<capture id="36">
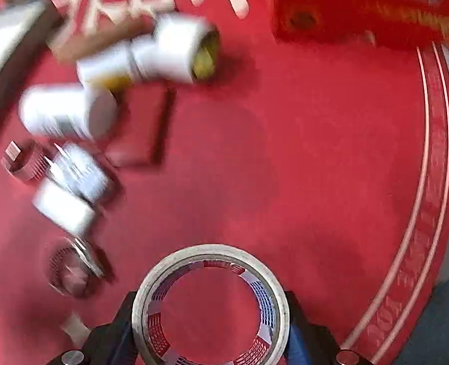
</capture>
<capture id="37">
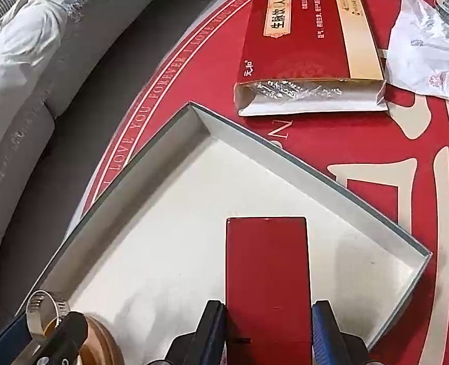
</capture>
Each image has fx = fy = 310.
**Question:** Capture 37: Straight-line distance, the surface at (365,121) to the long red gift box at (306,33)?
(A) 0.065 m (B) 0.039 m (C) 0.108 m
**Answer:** C

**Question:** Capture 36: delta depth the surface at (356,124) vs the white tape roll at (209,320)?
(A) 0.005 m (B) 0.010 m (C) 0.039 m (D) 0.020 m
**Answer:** C

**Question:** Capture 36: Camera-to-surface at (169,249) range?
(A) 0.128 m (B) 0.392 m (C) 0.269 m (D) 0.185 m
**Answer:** D

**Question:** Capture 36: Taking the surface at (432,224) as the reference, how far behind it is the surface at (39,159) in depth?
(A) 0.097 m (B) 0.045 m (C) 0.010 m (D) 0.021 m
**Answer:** B

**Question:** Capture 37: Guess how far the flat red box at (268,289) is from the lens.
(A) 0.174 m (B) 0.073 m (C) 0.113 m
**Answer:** C

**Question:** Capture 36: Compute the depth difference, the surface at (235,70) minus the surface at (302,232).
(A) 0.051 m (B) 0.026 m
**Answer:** A

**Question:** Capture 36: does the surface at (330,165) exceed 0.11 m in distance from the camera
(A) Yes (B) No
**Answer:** A

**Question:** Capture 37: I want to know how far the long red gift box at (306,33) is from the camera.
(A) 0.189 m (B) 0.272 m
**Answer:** B

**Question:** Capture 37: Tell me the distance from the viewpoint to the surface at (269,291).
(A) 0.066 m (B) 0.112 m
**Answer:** B

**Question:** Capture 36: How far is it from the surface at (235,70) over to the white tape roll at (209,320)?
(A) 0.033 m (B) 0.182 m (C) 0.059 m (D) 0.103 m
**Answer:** B

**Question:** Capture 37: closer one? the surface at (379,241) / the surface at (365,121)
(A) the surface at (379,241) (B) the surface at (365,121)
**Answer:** A

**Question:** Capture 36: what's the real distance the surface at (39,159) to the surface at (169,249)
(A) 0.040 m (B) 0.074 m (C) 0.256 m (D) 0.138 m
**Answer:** D

